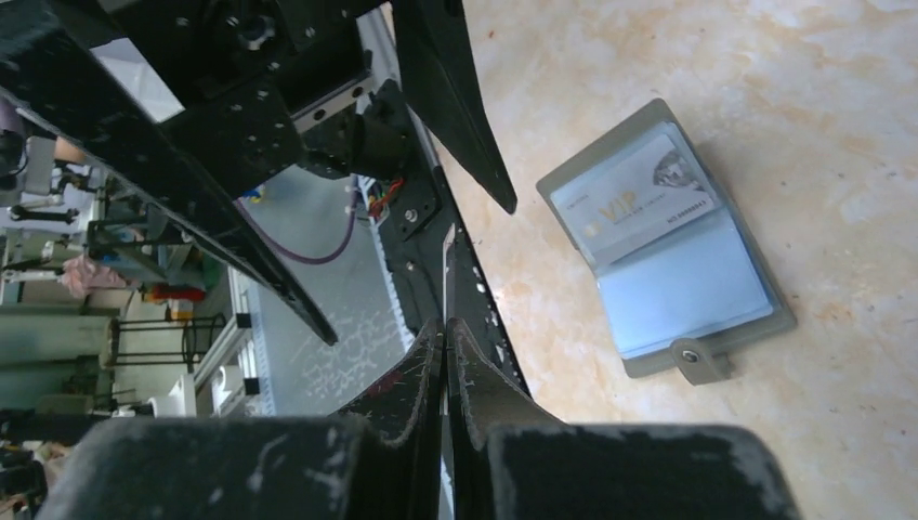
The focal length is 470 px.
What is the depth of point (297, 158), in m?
0.20
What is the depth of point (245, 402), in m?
0.77
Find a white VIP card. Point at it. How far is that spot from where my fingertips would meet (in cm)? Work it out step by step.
Where the fingertips would meet: at (446, 328), depth: about 14.9 cm
White VIP card: at (645, 192), depth: about 29.6 cm
Ahead = object depth - fingertip depth = 29.6 - 14.9 = 14.7 cm
Right of the fingertips: about 12.2 cm
Down from the fingertips: about -6.5 cm
Total distance = sqrt(ahead^2 + right^2 + down^2) = sqrt(14.7^2 + 12.2^2 + (-6.5)^2) = 20.2 cm
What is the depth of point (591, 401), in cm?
34.2
